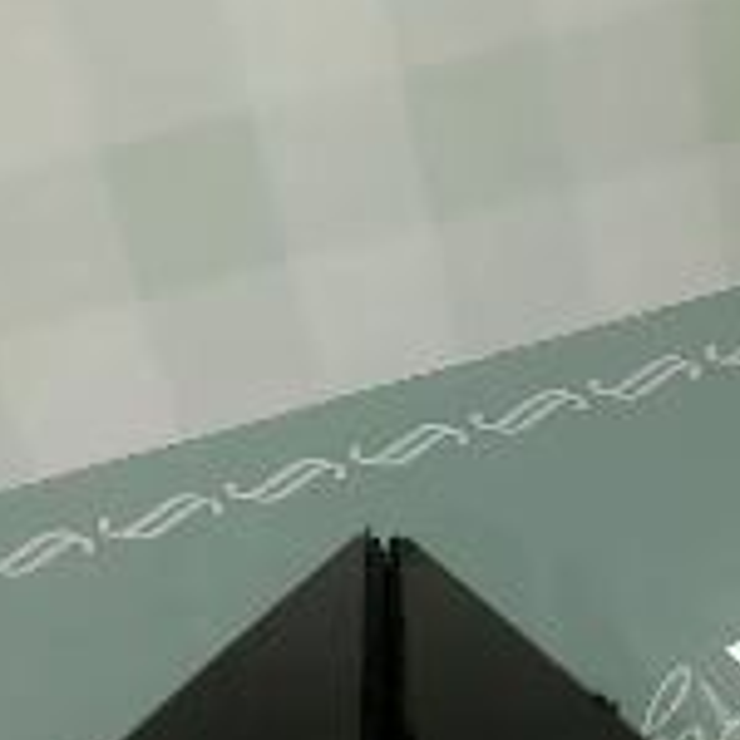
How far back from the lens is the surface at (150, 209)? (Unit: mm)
Looks like 300mm.
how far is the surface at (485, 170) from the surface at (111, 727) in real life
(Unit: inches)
Looks like 7.2in.
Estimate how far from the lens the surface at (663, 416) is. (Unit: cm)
The camera is 33.3cm from the surface at (663, 416).
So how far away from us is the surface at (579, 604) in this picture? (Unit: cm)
Close to 34.1cm.
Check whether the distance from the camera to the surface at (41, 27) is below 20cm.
No.
